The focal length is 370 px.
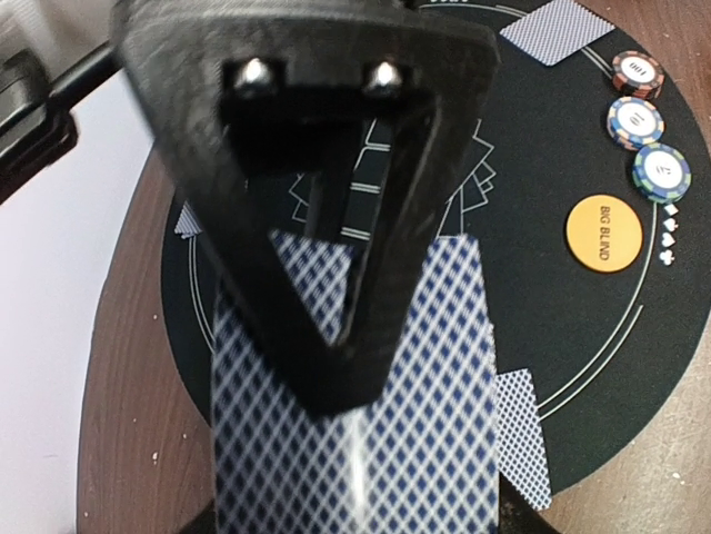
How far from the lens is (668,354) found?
16.3 centimetres

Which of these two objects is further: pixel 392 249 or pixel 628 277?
pixel 628 277

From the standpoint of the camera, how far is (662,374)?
16.2cm

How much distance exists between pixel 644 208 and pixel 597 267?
0.177 feet

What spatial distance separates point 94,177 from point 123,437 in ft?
1.02

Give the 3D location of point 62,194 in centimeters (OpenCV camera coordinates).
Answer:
(-36.0, -10.0, 33.8)

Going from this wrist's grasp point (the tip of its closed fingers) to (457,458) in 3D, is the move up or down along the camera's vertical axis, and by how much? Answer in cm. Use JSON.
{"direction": "up", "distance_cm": 1.9}

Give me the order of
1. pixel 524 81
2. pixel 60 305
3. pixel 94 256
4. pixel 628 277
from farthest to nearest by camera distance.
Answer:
pixel 94 256 → pixel 60 305 → pixel 524 81 → pixel 628 277

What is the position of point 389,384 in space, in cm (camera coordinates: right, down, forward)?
(0.4, 2.0, 6.8)

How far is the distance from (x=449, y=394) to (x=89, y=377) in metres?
0.48

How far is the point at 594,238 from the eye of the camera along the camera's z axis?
194 mm

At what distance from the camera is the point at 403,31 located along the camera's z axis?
52mm

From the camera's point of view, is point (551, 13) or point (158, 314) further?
point (158, 314)

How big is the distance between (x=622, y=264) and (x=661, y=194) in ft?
0.17

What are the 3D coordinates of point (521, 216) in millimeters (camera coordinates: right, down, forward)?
(98, -39, 218)

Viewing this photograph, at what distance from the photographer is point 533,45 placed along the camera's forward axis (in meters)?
0.24

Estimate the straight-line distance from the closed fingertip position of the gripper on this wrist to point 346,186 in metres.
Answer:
0.09

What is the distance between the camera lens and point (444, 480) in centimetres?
6.2

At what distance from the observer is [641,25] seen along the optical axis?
0.21 meters

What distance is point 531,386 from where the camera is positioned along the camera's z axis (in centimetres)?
19.2

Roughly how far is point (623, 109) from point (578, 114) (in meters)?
0.03

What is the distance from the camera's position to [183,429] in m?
0.29

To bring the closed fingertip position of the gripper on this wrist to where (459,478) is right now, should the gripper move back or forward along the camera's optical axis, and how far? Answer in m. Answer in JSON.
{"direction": "back", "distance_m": 0.031}

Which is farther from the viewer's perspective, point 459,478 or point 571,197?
point 571,197

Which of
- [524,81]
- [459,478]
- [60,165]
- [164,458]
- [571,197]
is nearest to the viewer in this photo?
[459,478]

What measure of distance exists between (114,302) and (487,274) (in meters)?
0.40

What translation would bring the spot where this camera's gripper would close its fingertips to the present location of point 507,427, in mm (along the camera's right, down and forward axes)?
(79, 32, 97)
